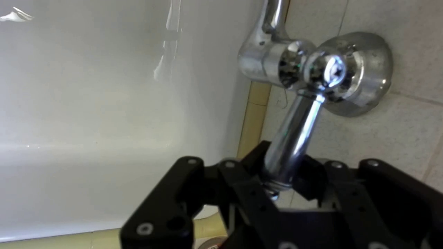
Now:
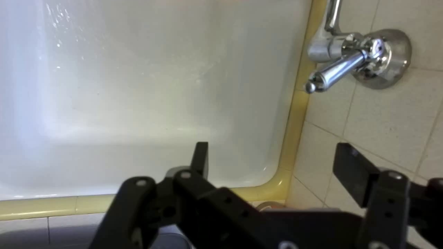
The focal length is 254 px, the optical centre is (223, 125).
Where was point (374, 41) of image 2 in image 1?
[329, 59]
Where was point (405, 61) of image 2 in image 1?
[383, 81]
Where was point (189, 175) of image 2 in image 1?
on the gripper
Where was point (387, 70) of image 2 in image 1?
[358, 93]
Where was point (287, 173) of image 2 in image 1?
hidden
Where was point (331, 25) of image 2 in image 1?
[272, 25]
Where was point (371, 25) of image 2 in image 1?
[340, 24]
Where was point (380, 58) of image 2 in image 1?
[347, 78]
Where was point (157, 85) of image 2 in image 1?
[82, 90]
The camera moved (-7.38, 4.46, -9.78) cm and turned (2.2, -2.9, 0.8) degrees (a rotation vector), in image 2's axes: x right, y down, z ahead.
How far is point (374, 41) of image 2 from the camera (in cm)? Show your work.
In image 1: (329, 59)
Lens distortion: small
With the camera's turn undone = (329, 59) rotated by (-2.2, 2.9, -0.8) degrees = (342, 66)
Shift in x = 342 - 374 = -32 px
Pixels from centre = 342 - 223 = 119 px
Depth = (focal length * move right - pixels from centre * move ahead) / shift = (254 * (-7.38) - 119 * (-9.78)) / (-32) = (-1874.52 - (-1163.82)) / (-32) = -710.7 / (-32) = 22.2 cm
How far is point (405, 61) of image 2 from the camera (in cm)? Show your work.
In image 1: (383, 81)
Lens distortion: small
With the camera's turn undone = (383, 81) rotated by (-2.2, 2.9, -0.8) degrees = (400, 87)
Shift in y = 87 - 61 = 26 px
Pixels from centre = 87 - 125 = -38 px
Depth = (focal length * move down - pixels from centre * move ahead) / shift = (254 * 4.46 - (-38) * (-9.78)) / 26 = (1132.84 - 371.64) / 26 = 761.2 / 26 = 29.3 cm
